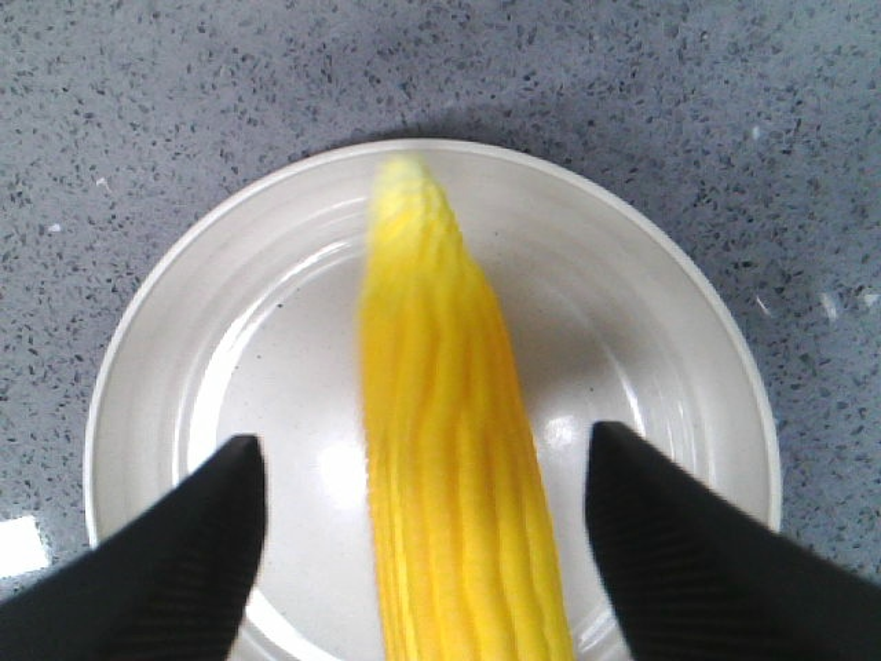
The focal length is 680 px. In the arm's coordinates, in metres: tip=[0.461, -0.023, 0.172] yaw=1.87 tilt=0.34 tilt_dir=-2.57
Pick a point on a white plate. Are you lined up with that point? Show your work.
White plate: pixel (234, 340)
Going straight down, the gripper lands at: (436, 419)
Offset right in the picture: about -0.065 m
Offset up in the picture: about 0.014 m
Picture right, in the arm's axes = (cos(yaw), sin(yaw)) = (cos(1.87), sin(1.87)) = (-0.295, 0.956)
Picture up, in the arm's axes = (-sin(yaw), cos(yaw)) = (-0.956, -0.295)
Move = offset right * picture right + offset up * picture up = -0.065 * (-0.295, 0.956) + 0.014 * (-0.956, -0.295) = (0.006, -0.066) m
Goal = tip + move = (0.461, -0.023) + (0.006, -0.066) = (0.467, -0.089) m
Distance to move = sqrt(0.006^2 + (-0.066)^2) = 0.066 m
Lined up (within 0.02 m)? 0.066 >= 0.02, so no
